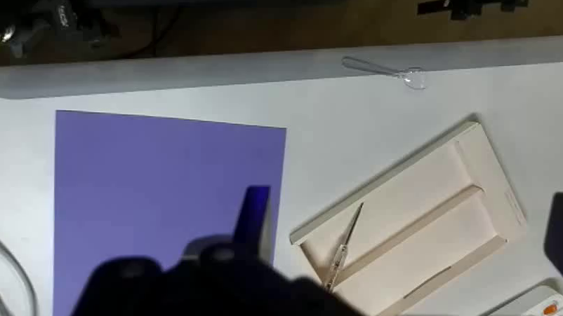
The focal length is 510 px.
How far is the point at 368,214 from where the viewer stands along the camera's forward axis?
67.7cm

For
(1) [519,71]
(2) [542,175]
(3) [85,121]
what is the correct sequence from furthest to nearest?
1. (2) [542,175]
2. (1) [519,71]
3. (3) [85,121]

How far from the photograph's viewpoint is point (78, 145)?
59.3 centimetres

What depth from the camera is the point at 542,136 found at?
2.272 ft

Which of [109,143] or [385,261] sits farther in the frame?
[385,261]

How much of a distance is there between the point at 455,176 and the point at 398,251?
12.9cm

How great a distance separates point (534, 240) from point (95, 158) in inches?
23.98

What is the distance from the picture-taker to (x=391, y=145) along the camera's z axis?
0.660 metres

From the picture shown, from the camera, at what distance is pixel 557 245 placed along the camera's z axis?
0.150m

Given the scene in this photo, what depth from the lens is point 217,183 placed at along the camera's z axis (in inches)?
24.96

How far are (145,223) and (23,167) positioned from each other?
14.5 cm

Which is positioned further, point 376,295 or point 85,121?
point 376,295

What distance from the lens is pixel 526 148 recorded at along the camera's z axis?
2.272 ft

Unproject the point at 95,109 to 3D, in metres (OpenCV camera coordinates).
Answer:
(-0.205, -0.054, 0.586)

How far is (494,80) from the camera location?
0.658 m

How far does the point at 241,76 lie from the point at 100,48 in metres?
0.156

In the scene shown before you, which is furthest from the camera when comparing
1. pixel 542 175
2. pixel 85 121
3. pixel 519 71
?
pixel 542 175

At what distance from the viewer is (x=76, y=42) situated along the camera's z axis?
550 mm

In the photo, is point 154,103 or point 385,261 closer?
point 154,103

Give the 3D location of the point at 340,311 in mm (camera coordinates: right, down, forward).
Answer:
(10, 27, 90)

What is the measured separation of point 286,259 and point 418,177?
20.4 cm

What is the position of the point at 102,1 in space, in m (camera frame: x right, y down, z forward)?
(-0.176, -0.155, 0.518)

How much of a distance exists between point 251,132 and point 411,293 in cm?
32.7
